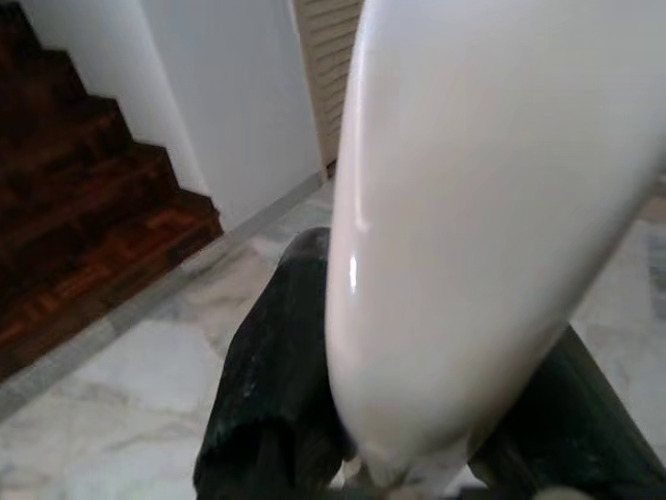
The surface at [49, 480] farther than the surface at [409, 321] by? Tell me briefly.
835 mm behind.
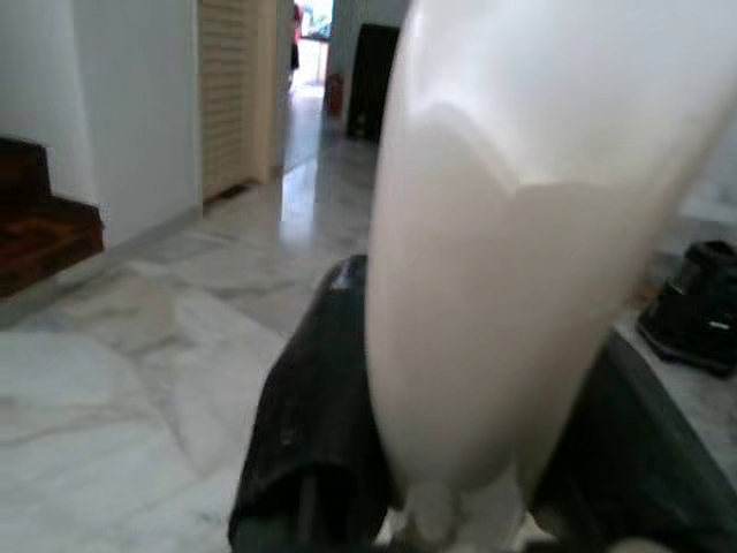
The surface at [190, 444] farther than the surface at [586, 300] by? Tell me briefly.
922 mm behind.
